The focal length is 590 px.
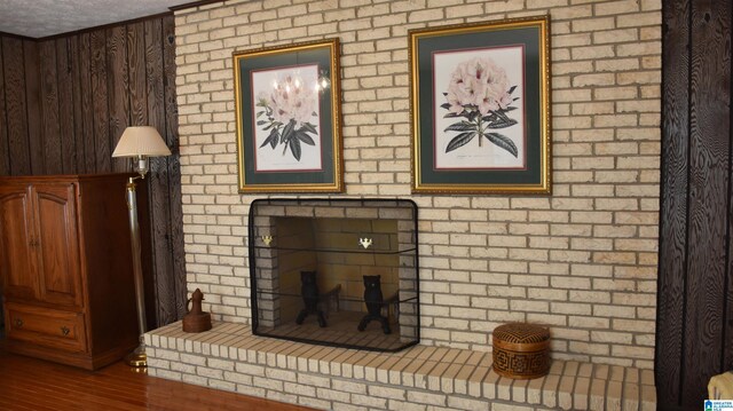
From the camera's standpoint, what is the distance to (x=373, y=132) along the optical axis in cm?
350

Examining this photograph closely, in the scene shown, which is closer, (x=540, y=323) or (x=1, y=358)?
(x=540, y=323)

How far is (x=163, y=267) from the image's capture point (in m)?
4.54

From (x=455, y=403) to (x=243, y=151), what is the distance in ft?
6.81

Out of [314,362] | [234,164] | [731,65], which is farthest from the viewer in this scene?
[234,164]

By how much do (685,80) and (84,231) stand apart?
3773 millimetres

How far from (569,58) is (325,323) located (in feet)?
7.01

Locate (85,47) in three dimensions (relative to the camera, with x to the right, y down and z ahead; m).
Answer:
(-2.28, -1.28, 4.80)

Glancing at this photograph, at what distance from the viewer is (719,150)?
2.85 meters

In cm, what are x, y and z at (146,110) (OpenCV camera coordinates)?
(-169, -73, 453)

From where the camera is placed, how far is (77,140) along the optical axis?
16.1 ft

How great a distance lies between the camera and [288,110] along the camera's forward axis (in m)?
3.74

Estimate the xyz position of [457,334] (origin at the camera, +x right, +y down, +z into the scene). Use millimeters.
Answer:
(520, 739, 3377)

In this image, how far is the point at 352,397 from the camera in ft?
10.8

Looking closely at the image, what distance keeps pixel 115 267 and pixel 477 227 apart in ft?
8.74

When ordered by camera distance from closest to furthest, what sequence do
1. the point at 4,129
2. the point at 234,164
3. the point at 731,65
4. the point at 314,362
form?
1. the point at 731,65
2. the point at 314,362
3. the point at 234,164
4. the point at 4,129

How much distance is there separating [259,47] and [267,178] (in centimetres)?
84

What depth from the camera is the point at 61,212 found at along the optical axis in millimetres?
4121

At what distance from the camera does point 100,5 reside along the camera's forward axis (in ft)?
13.2

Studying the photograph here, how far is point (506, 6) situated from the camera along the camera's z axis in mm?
3107

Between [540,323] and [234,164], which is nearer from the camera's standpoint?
[540,323]

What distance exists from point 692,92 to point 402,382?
2.05 m

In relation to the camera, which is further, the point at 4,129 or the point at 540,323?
the point at 4,129
